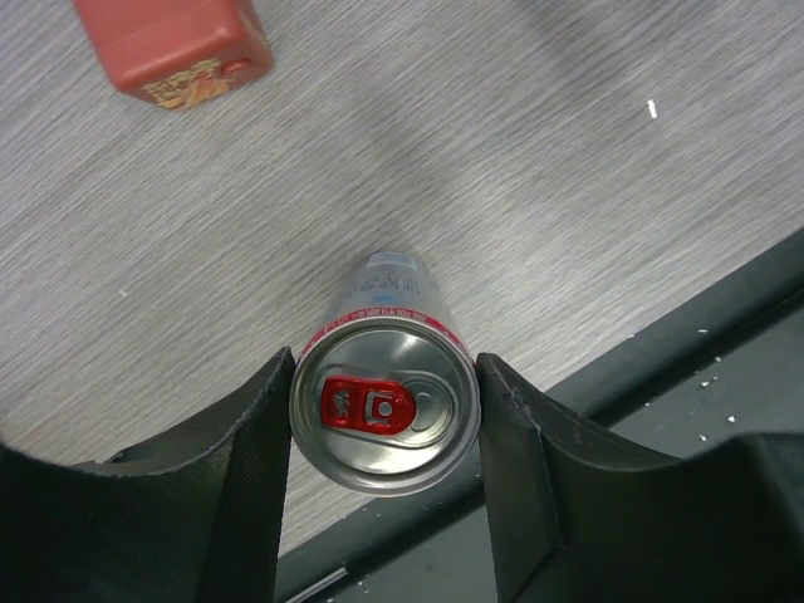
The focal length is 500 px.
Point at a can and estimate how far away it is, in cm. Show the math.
Position in the image: (383, 392)
Opposite edges: (317, 332), (476, 435)
Apparent span = √((476 - 317)² + (435 - 332)²) = 189 px
Actual span ≈ 5.0 cm
Distance = focal length · actual span / apparent span = 500 · 5.0 / 189 = 13.2 cm
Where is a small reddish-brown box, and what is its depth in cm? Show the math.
Position in the image: (171, 53)
Opposite edges: (98, 54), (270, 54)
Apparent span = 270 - 98 = 172 px
Actual span ≈ 6.7 cm
Distance = focal length · actual span / apparent span = 500 · 6.7 / 172 = 19.5 cm
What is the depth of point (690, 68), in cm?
23.7
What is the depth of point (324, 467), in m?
0.129
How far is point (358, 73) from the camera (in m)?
0.236
